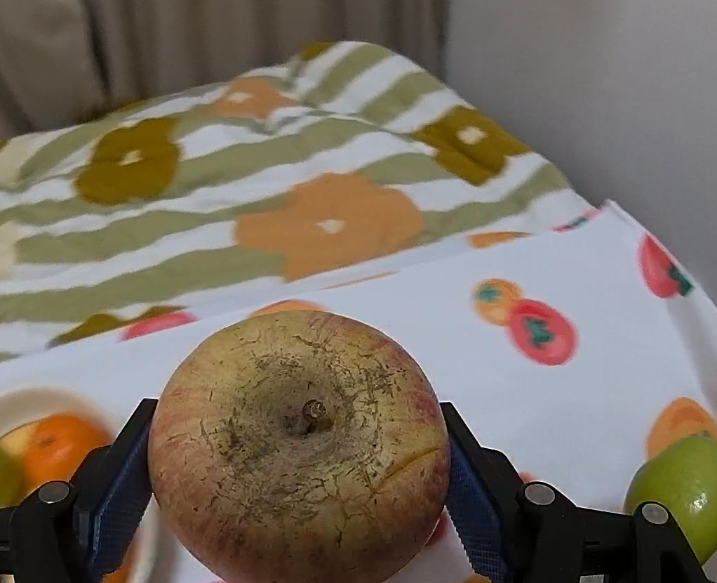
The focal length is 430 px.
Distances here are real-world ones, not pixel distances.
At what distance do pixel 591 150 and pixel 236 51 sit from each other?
0.981 m

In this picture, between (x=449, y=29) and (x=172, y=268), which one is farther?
(x=449, y=29)

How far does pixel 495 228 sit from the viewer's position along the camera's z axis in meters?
0.634

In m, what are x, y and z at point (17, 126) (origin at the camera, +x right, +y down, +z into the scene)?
(-0.950, -0.482, 0.877)

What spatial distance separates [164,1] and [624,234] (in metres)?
1.155

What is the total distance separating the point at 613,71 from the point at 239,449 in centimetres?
97.0

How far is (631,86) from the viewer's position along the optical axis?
0.673 metres

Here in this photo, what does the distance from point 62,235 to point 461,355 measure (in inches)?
27.80

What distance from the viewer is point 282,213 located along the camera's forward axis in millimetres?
673

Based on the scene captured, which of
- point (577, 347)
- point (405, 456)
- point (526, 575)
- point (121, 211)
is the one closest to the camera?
point (526, 575)

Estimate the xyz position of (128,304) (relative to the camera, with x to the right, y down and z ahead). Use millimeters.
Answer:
(-336, 19, 570)

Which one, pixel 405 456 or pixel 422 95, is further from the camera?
pixel 422 95

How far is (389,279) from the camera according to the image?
1.147 feet

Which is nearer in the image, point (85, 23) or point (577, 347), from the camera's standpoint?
point (577, 347)

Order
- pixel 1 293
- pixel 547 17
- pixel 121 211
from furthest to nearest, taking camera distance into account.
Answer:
pixel 547 17, pixel 121 211, pixel 1 293

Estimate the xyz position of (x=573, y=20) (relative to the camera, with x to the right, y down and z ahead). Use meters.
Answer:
(0.498, -0.587, 0.730)

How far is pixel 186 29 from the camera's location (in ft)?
3.160

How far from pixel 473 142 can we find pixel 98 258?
0.716 m

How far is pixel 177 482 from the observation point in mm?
72

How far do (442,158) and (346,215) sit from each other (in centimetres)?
24.6

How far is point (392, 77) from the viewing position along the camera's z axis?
91.4 centimetres

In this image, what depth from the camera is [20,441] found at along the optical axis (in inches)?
8.95

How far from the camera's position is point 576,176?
932 mm
